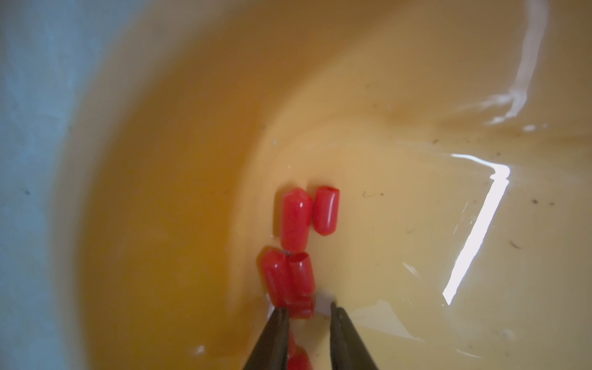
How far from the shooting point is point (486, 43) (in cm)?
6.3

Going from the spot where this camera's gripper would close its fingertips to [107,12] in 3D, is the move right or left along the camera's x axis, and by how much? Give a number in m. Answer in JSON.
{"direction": "left", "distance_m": 0.074}

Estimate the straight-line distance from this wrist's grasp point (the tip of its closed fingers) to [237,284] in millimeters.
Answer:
33

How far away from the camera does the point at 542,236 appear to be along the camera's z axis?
7.3 cm

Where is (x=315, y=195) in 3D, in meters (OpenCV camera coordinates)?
(0.005, 0.000, 0.082)

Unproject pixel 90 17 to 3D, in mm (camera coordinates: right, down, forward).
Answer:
(-82, -64, 80)

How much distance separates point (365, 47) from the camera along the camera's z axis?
2.69 inches

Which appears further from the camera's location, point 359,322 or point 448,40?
point 359,322

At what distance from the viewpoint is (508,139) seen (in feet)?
0.225

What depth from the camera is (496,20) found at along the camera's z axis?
0.202 feet

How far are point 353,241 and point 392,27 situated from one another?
0.071 metres

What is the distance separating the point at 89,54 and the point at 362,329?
6.29 inches

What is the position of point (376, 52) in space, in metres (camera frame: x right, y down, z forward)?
(0.025, -0.044, 0.068)

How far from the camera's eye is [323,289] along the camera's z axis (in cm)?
9.3

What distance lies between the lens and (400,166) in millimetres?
75

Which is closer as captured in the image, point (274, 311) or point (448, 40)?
point (448, 40)

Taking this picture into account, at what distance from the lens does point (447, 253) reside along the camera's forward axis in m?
0.080

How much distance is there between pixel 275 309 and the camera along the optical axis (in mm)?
91

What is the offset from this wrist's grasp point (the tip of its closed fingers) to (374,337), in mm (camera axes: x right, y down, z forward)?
(33, 11, 0)

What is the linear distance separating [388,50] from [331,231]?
62 millimetres

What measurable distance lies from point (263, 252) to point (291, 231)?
0.020 metres

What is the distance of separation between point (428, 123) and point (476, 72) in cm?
1.9

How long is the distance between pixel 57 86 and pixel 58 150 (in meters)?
0.027

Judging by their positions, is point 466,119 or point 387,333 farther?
point 387,333
